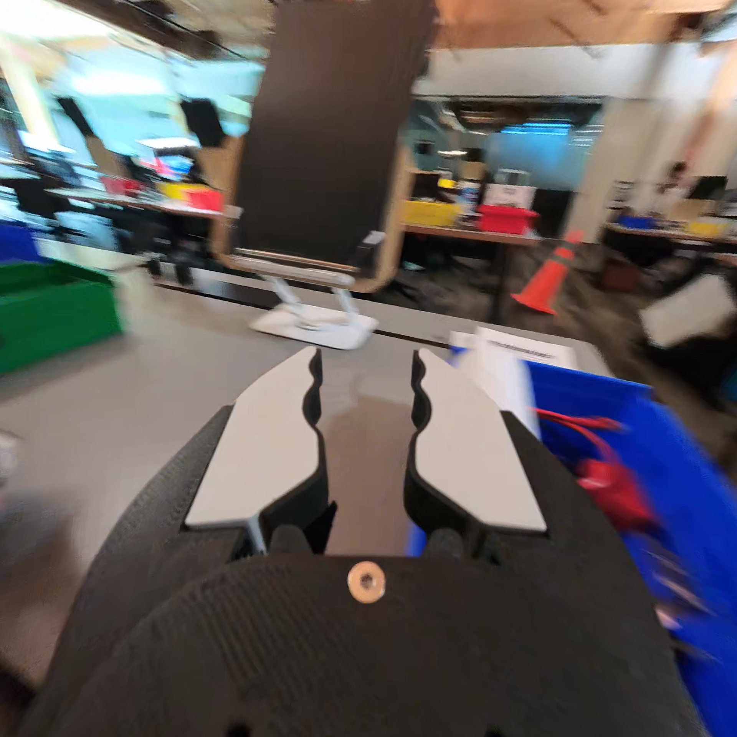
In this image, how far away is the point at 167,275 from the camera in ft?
2.874

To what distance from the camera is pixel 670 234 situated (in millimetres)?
3019

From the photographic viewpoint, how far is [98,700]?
0.127 feet

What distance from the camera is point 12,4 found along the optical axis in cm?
412.7

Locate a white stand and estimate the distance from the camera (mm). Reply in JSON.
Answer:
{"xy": [315, 323], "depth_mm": 646}

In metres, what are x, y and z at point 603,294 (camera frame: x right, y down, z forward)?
(2.654, -0.836, 3.497)

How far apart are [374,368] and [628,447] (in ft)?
1.129

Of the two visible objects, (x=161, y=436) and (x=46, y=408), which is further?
(x=46, y=408)

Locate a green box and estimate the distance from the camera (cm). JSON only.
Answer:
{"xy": [52, 315], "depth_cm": 46.8}

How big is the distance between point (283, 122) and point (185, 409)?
1.598 feet

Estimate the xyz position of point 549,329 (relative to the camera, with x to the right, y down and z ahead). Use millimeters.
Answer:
(1497, -325, 2552)

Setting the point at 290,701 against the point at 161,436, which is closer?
the point at 290,701

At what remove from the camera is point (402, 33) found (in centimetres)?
47.5

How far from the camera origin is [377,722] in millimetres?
38

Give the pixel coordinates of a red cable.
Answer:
[594, 422]

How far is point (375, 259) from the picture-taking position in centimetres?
48.3

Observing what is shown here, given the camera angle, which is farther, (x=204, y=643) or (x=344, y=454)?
(x=344, y=454)

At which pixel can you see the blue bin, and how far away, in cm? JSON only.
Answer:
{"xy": [670, 438], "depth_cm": 28.7}

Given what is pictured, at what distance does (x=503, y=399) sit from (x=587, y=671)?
0.753 feet

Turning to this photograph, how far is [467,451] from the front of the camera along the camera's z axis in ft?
0.262

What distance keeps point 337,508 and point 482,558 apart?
0.266 m
